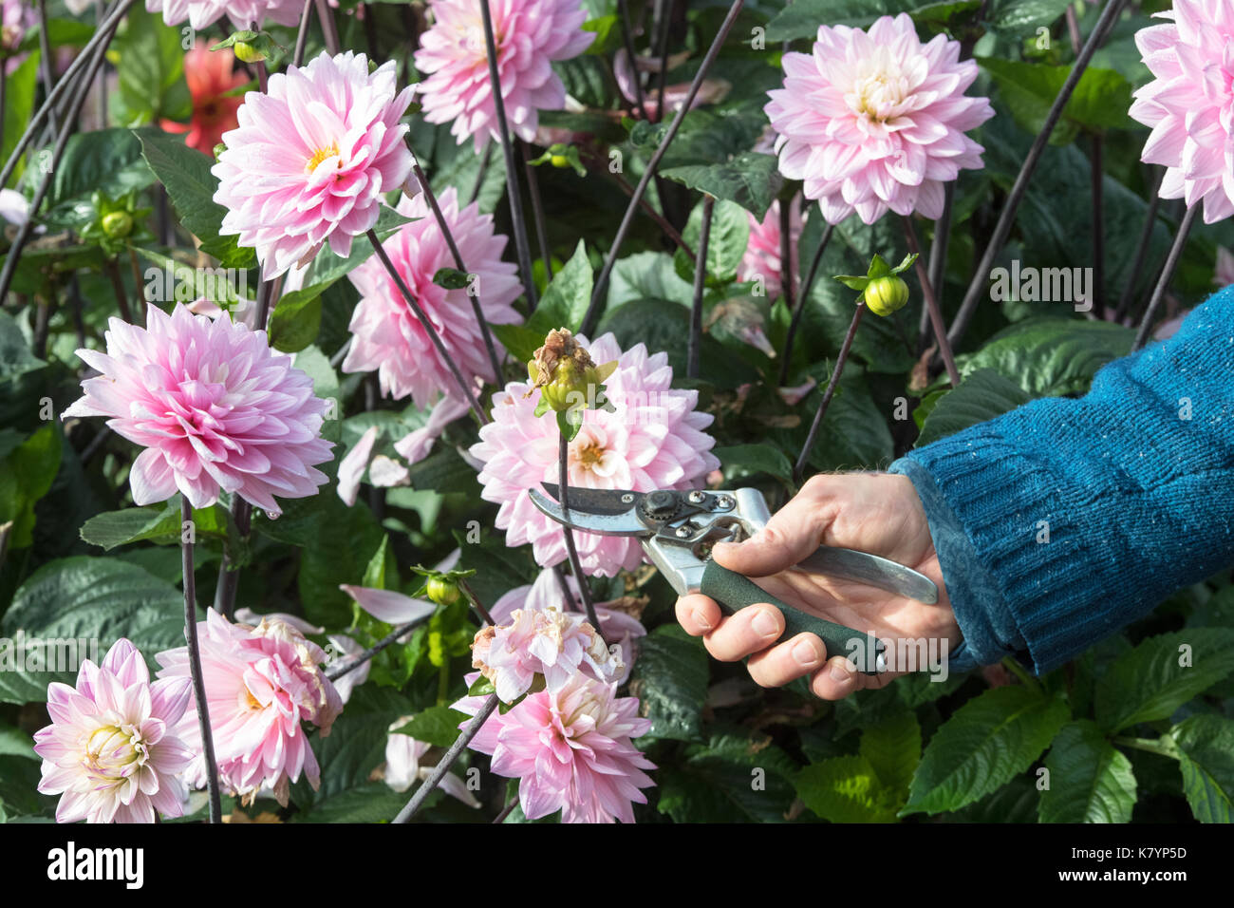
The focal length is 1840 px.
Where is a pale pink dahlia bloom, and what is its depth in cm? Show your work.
Pixel: (206, 410)
Edges: (78, 351), (325, 477)
Size in the image = √((325 − 78)² + (477 − 351)²) = 277 px
True size ≈ 12.6 cm
Depth = focal length × true size / size in the image = 1840 × 12.6 / 277 = 83.7 cm
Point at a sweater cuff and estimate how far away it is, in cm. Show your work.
Pixel: (963, 578)
Edges: (907, 457), (996, 660)
Size in the image = √((996 − 907)² + (660 − 457)²) = 222 px
True size ≈ 11.1 cm
Depth = focal length × true size / size in the image = 1840 × 11.1 / 222 = 92.0 cm
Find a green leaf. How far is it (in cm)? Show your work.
Pixel: (1052, 353)
Edges: (961, 365), (1131, 345)
Size in the image = √((1131 − 961)² + (365 − 345)²) = 171 px
True size ≈ 9.6 cm
Depth = focal length × true size / size in the image = 1840 × 9.6 / 171 = 103.3 cm
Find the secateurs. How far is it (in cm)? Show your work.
Pixel: (729, 520)
Edges: (530, 491), (933, 602)
Size in the image = √((933 − 530)² + (602 − 491)²) = 418 px
True size ≈ 20.6 cm
Depth = focal length × true size / size in the image = 1840 × 20.6 / 418 = 90.7 cm
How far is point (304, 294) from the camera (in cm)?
93.0
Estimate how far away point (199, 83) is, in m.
1.36
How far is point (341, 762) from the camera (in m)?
1.02
